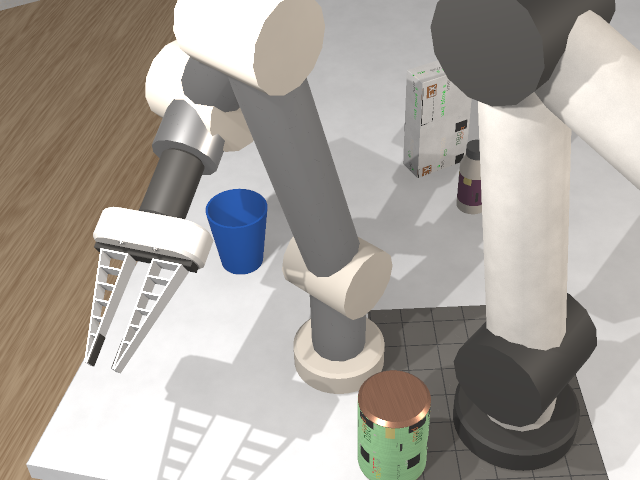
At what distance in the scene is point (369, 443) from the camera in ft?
3.13

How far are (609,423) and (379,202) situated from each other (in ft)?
1.52

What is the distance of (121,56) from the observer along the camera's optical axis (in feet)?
10.91

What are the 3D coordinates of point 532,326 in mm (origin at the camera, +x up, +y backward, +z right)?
(-83, -901, 205)

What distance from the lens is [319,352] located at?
1.08 metres

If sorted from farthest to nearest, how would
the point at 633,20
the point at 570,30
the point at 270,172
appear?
the point at 633,20
the point at 270,172
the point at 570,30

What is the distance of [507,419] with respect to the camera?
0.96 meters

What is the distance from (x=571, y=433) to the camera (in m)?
1.00

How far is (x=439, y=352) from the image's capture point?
3.710ft

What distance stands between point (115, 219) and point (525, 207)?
0.36m

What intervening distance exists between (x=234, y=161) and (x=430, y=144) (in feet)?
0.99

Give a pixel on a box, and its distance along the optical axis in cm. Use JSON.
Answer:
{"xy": [434, 120], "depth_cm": 133.2}

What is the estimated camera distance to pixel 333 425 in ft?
3.46

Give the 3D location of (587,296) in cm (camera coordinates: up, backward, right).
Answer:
(-7.2, -119.5, 34.2)

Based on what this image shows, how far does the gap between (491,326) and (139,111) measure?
7.594ft

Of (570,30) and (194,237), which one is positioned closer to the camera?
(570,30)

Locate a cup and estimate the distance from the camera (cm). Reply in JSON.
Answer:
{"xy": [241, 240], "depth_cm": 119.2}

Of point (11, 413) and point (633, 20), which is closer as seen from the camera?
point (633, 20)

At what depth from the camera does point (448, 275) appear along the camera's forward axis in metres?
1.23
